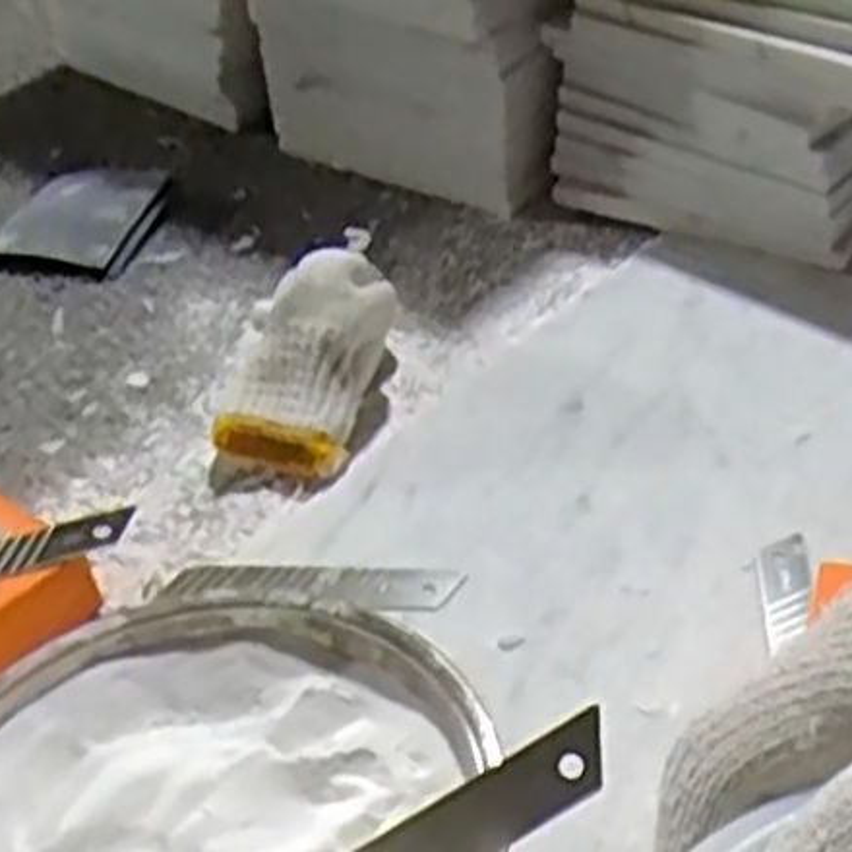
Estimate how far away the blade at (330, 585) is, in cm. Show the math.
Edge pixels: (165, 585), (455, 591)
Actual size ≈ 9.9 cm
Apparent size = √((455 - 165)² + (591 - 585)²) = 290 px
Focal length ≈ 1280 px
Depth = focal length · actual size / apparent size = 1280 · 9.9 / 290 = 43.7 cm
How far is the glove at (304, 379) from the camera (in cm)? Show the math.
Edge pixels: (350, 246), (270, 471)
Actual size ≈ 9.3 cm
Apparent size = √((350 - 270)² + (471 - 246)²) = 239 px
Depth = focal length · actual size / apparent size = 1280 · 9.3 / 239 = 49.8 cm
